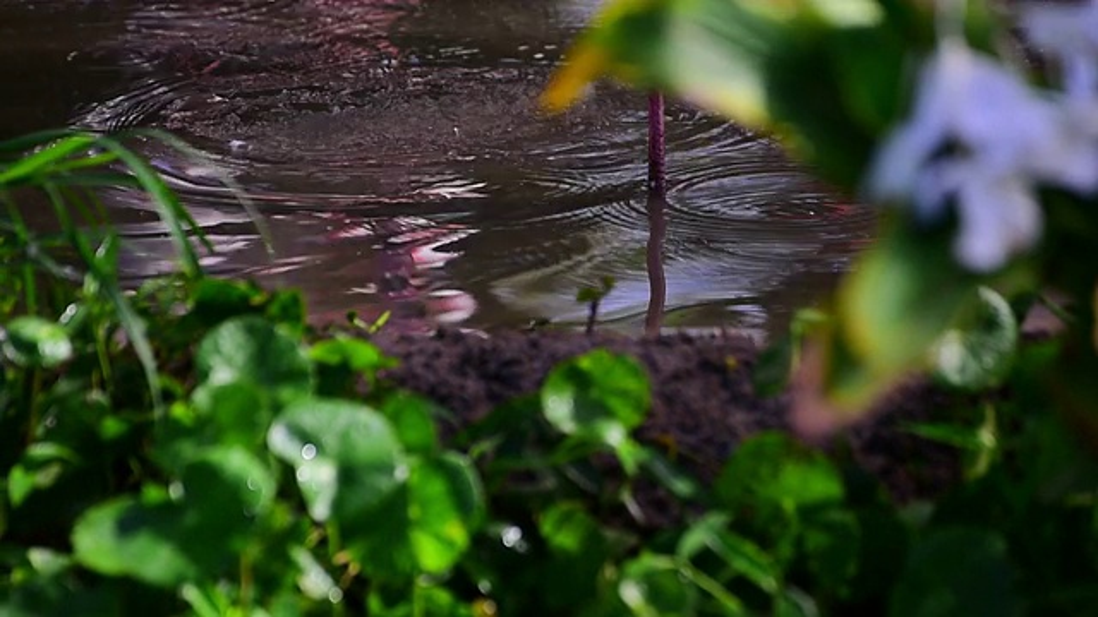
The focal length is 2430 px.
End to end, the round green leaf at (179, 523) spans about 3 inches.
The thin grass leaf at (114, 297) sits 44 inches from the camera.
